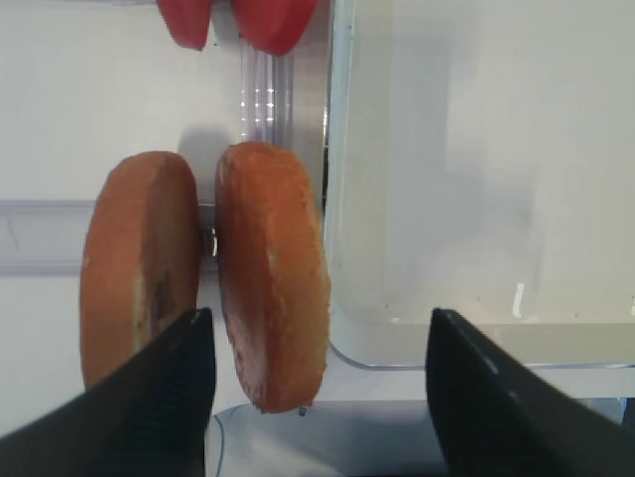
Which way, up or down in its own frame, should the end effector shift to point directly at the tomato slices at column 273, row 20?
Move the gripper up.
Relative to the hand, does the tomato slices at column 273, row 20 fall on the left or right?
Pretty sure it's left.
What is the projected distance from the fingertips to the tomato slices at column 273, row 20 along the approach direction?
Approx. 5.5 cm.
